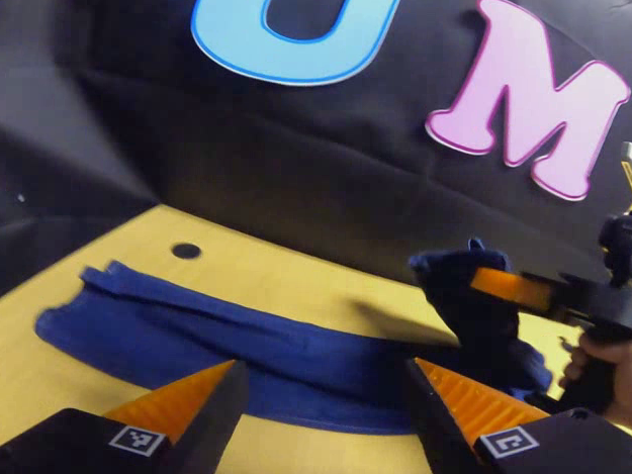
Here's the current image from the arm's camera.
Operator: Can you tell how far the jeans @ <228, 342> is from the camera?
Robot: Roughly 14.3 inches from the viewpoint.
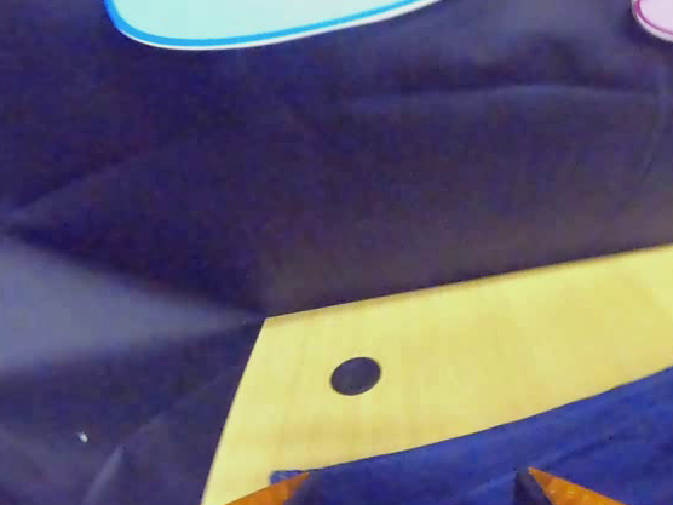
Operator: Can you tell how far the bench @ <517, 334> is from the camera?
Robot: Roughly 13.4 inches from the viewpoint.
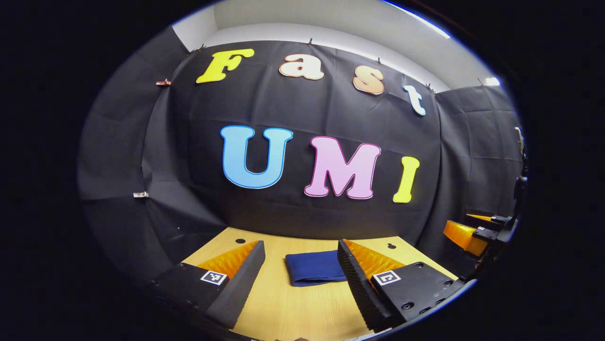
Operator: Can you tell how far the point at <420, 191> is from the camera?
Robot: Roughly 30.1 inches from the viewpoint.
